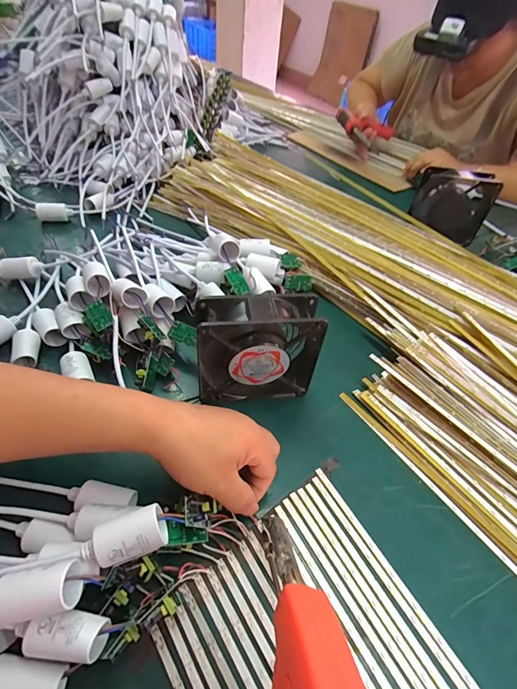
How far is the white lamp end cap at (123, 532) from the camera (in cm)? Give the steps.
Edges: (92, 551), (165, 522)
Real span ≈ 5.3 cm
Span in pixels = sqrt((165 - 92)^2 + (551 - 522)^2) = 79 px
Focal length ≈ 370 px
Depth = focal length * real span / span in pixels = 370 * 5.3 / 79 = 24.8 cm
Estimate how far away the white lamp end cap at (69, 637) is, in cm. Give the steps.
Edges: (15, 628), (107, 641)
Real span ≈ 5.7 cm
Span in pixels = sqrt((107 - 15)^2 + (641 - 628)^2) = 93 px
Depth = focal length * real span / span in pixels = 370 * 5.7 / 93 = 22.7 cm
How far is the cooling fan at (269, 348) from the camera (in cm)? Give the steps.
Edges: (196, 332), (326, 332)
Real span ≈ 13.1 cm
Span in pixels = 326 - 196 = 130 px
Depth = focal length * real span / span in pixels = 370 * 13.1 / 130 = 37.3 cm
